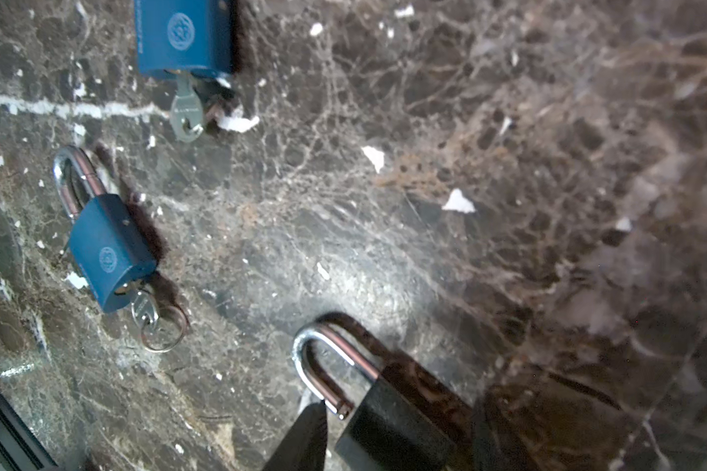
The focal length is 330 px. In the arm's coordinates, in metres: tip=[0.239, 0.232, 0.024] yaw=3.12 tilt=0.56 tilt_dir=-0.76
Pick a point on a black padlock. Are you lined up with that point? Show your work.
Black padlock: pixel (393, 441)
Going straight down, the gripper lands at: (394, 418)
Error right in the image ≈ -0.001 m
Error up in the image ≈ -0.006 m
Image right, in the arm's axes = (cos(yaw), sin(yaw)) = (cos(3.12), sin(3.12)) = (-1.000, 0.022)
Image up, in the arm's axes = (-sin(yaw), cos(yaw)) = (-0.022, -1.000)
Move = error right · image right + error up · image up = -0.001 · (-1.000, 0.022) + (-0.006) · (-0.022, -1.000) = (0.001, 0.006) m
New position = tip + move = (0.239, 0.232) + (0.001, 0.006) = (0.240, 0.238) m
Length of the move = √(0.001² + 0.006²) = 0.006 m
Lined up (within 0.02 m)? 0.006 < 0.02, so yes
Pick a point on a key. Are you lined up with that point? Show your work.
Key: pixel (144, 307)
Going straight down, the gripper lands at: (394, 418)
Error right in the image ≈ -0.116 m
Error up in the image ≈ 0.015 m
Image right, in the arm's axes = (cos(yaw), sin(yaw)) = (cos(3.12), sin(3.12)) = (-1.000, 0.022)
Image up, in the arm's axes = (-sin(yaw), cos(yaw)) = (-0.022, -1.000)
Move = error right · image right + error up · image up = -0.116 · (-1.000, 0.022) + 0.015 · (-0.022, -1.000) = (0.116, -0.018) m
New position = tip + move = (0.239, 0.232) + (0.116, -0.018) = (0.355, 0.214) m
Length of the move = √(0.116² + (-0.018)²) = 0.117 m
Lined up (within 0.02 m)? 0.117 ≥ 0.02, so no
